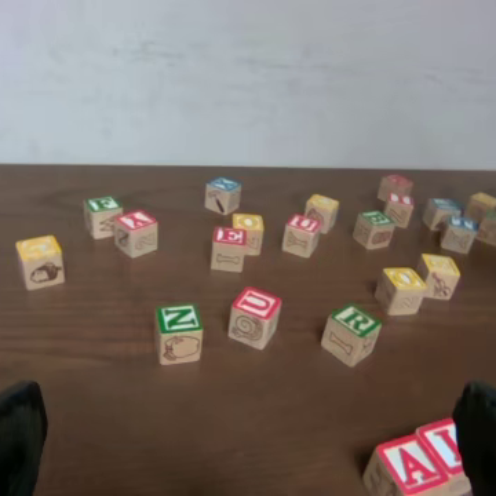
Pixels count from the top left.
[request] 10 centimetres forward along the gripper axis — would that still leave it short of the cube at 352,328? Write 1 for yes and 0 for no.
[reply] 1
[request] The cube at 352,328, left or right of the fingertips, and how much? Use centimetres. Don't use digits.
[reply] Right eight centimetres.
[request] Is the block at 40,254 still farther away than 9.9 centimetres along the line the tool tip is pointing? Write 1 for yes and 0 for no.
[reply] 1
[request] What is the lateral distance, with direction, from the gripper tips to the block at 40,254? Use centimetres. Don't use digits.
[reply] Left sixteen centimetres.
